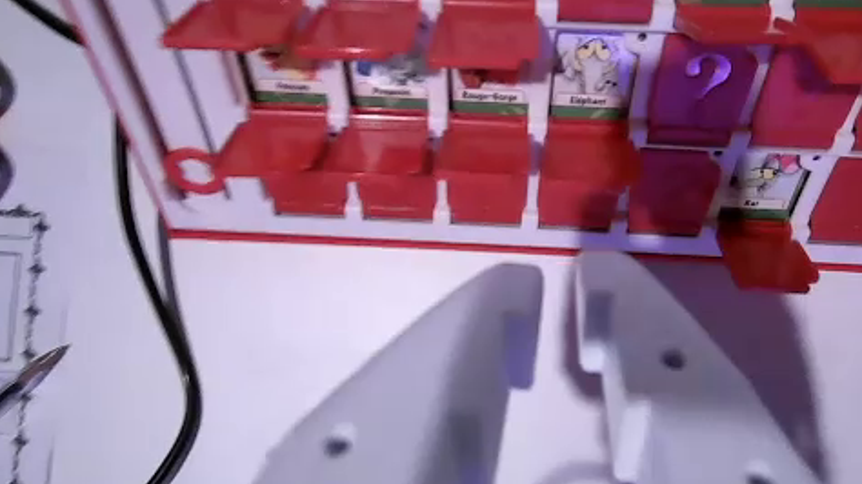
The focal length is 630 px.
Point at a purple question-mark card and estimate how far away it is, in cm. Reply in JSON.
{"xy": [702, 80], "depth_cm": 18.5}
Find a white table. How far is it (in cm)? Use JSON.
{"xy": [335, 310], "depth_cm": 23.9}
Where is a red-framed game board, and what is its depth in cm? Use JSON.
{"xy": [99, 2], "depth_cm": 17.4}
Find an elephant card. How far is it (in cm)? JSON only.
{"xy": [590, 71], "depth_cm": 19.0}
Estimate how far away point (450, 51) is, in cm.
15.2
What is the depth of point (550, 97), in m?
0.196
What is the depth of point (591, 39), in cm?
18.2
